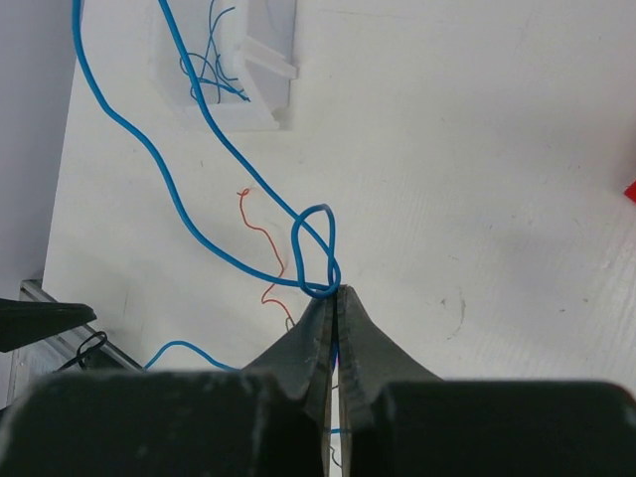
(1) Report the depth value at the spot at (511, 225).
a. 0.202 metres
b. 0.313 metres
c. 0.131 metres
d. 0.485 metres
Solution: b.
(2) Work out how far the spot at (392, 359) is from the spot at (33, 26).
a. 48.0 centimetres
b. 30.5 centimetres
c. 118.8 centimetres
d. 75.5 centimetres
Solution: d.
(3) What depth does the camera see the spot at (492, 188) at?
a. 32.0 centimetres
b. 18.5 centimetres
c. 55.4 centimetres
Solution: a.
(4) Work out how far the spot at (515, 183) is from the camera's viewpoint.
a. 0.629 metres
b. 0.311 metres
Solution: b.
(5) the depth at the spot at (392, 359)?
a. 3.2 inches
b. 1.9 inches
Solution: a.
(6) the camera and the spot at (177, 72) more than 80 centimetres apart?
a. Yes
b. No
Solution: b.
